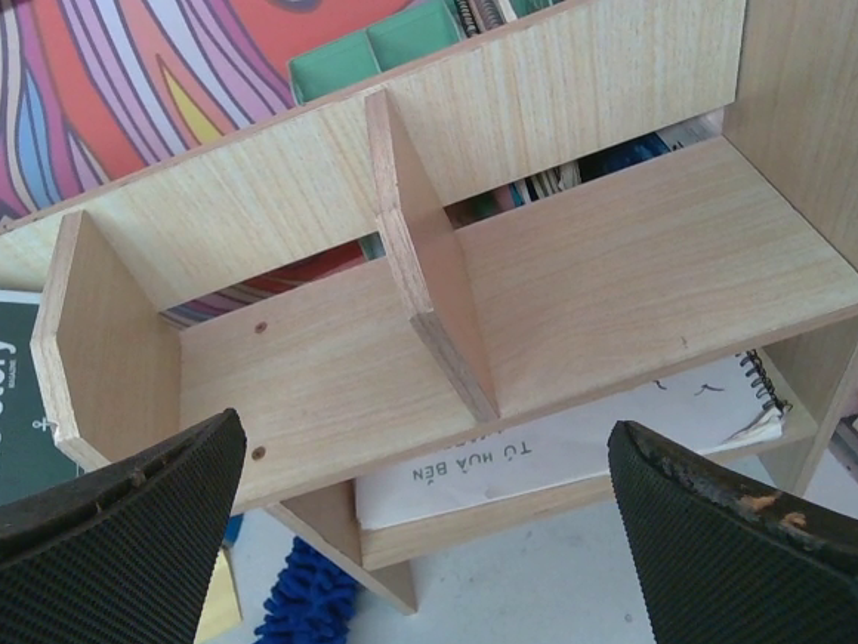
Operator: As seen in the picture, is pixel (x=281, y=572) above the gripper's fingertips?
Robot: No
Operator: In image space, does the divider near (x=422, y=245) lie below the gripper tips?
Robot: No
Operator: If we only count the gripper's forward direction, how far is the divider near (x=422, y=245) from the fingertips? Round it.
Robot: About 11 cm
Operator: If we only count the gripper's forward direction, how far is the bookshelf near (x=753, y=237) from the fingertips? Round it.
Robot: About 17 cm
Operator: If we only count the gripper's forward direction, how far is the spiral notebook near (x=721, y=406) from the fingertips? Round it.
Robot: About 13 cm
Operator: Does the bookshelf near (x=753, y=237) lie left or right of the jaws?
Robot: Right
